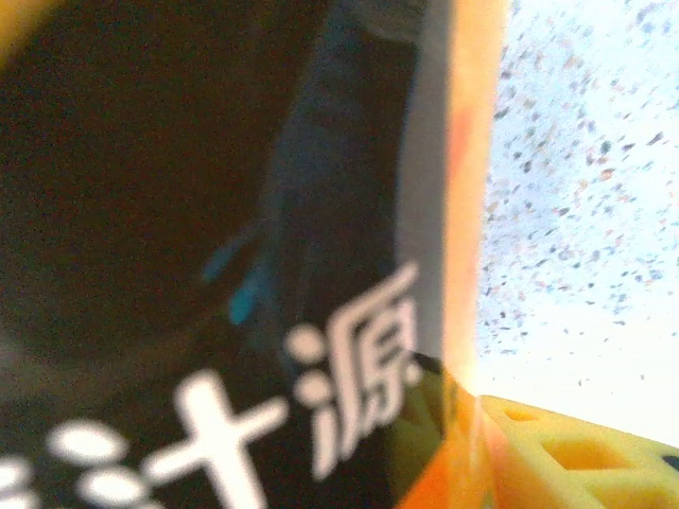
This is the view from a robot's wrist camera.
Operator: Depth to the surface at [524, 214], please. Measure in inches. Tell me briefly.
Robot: 5.1 inches or so.
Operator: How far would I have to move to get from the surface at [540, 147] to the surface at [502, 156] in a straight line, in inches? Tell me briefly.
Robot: Looks like 0.5 inches.
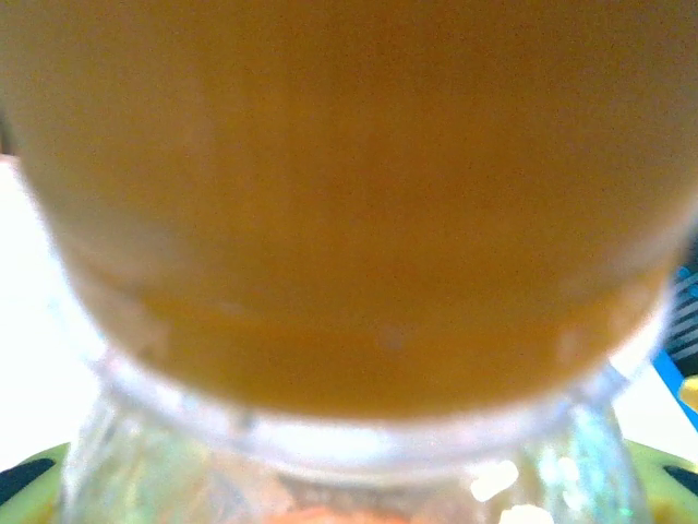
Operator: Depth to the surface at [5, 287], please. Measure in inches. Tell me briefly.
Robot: 15.6 inches or so.
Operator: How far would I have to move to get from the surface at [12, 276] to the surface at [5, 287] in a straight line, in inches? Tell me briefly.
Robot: Looks like 0.5 inches.
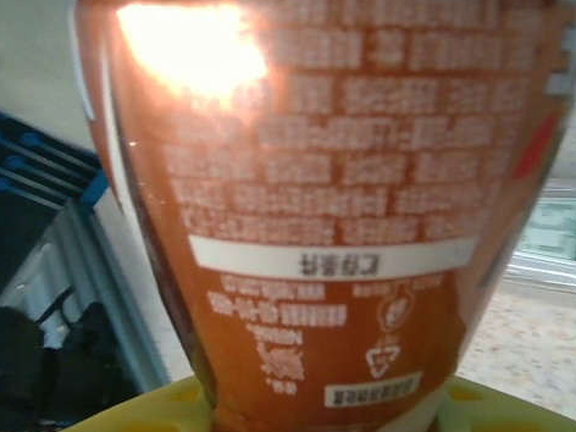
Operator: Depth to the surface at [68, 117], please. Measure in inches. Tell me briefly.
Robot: 16.4 inches or so.
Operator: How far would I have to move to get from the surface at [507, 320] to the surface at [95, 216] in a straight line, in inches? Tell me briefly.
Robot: Looks like 20.9 inches.
